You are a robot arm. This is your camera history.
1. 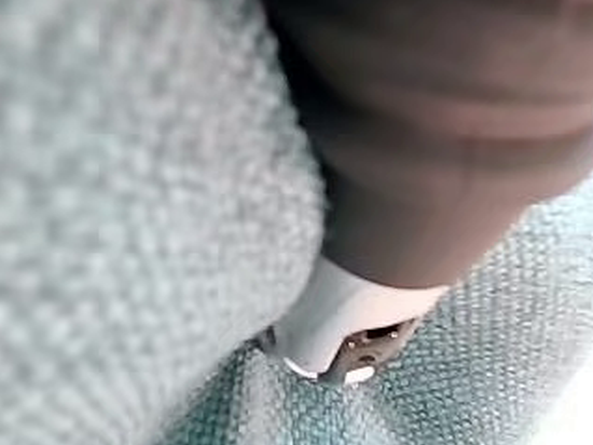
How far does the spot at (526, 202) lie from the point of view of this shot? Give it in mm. about 72 mm
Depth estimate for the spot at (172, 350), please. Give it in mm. about 68 mm
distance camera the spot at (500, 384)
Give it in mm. about 114 mm
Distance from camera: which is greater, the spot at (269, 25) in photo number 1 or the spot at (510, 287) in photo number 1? the spot at (510, 287) in photo number 1
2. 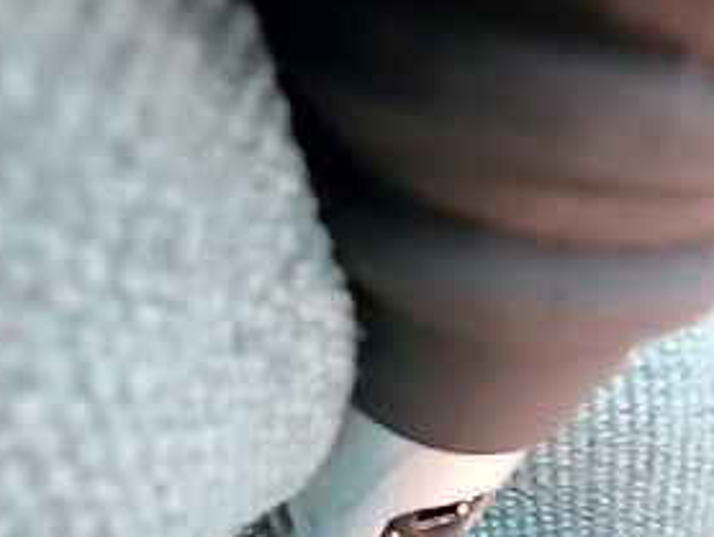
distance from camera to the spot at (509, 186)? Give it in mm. about 60 mm
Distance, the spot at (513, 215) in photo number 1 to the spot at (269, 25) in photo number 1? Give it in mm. about 38 mm
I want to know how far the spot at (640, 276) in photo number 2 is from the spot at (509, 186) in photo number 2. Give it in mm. about 14 mm
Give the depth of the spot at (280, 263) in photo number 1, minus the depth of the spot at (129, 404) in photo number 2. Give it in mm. 22 mm
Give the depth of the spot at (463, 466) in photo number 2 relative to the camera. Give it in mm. about 77 mm
